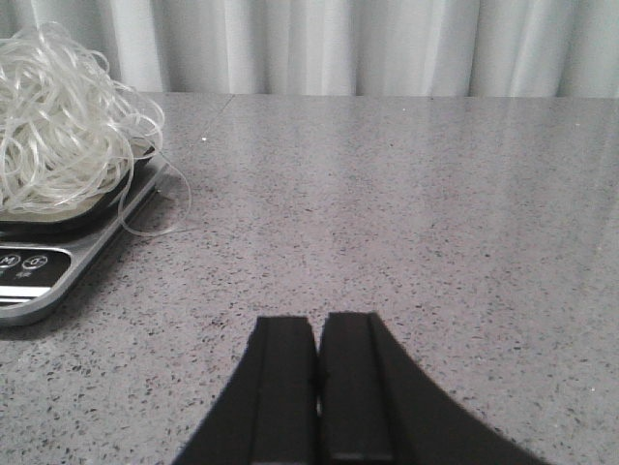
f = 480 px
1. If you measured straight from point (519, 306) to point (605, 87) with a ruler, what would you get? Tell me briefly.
The direct distance between point (519, 306) and point (605, 87) works out to 54.8 cm.
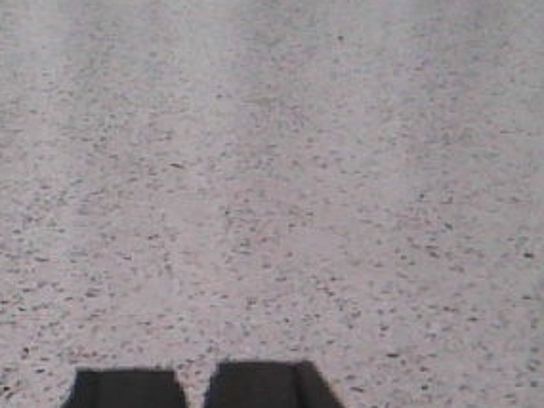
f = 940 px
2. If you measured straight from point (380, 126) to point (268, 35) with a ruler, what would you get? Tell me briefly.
The direct distance between point (380, 126) and point (268, 35) works out to 12.0 cm.
